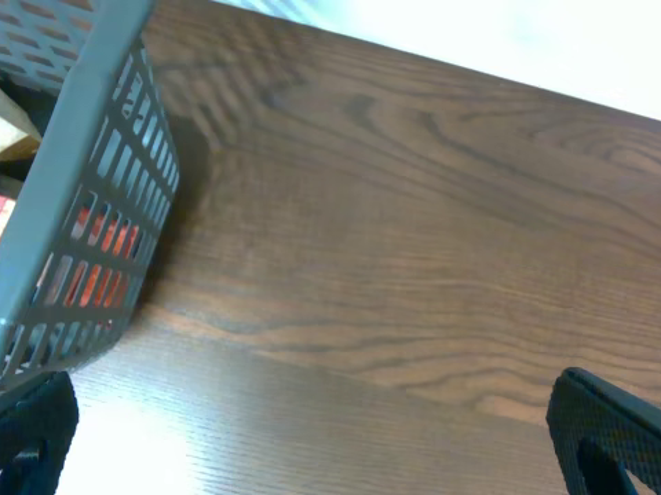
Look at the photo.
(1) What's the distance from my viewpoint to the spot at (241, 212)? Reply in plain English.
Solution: The spot at (241, 212) is at a depth of 44.8 cm.
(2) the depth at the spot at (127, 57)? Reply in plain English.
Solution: The spot at (127, 57) sits 17.8 cm from the camera.
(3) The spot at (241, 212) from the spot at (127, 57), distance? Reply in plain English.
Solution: Straight-line distance, the spot at (241, 212) to the spot at (127, 57): 27.3 cm.
